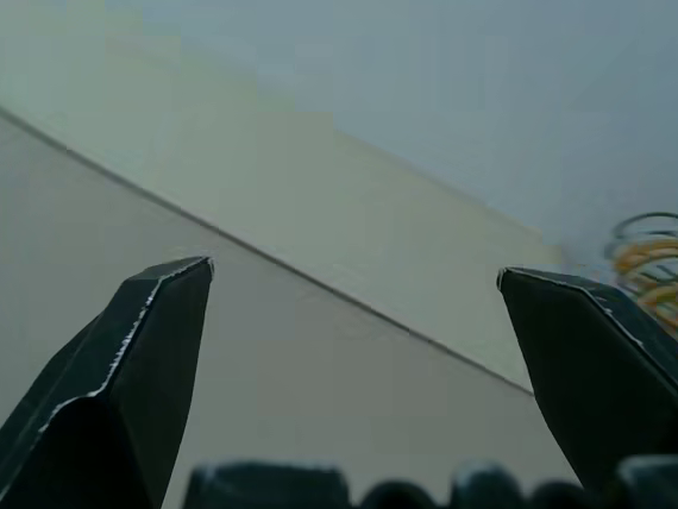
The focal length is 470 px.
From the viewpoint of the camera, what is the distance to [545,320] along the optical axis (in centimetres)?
8.6

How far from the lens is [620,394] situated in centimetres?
6.7

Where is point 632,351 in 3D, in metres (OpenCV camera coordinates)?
(0.040, 0.013, 0.064)

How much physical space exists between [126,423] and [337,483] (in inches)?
1.08

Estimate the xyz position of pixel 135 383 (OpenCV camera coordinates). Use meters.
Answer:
(-0.027, 0.017, 0.061)

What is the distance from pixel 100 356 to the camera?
6.0 centimetres

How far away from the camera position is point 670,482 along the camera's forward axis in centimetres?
5.0

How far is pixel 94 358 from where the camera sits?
0.196 feet

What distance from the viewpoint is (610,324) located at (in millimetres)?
68

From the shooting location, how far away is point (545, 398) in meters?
0.087

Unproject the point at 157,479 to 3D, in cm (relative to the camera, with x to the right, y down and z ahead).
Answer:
(-2.7, 3.3, 6.9)

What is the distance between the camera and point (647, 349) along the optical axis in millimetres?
64

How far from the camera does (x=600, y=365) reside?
0.070 metres

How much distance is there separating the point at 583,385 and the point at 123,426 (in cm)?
6.8
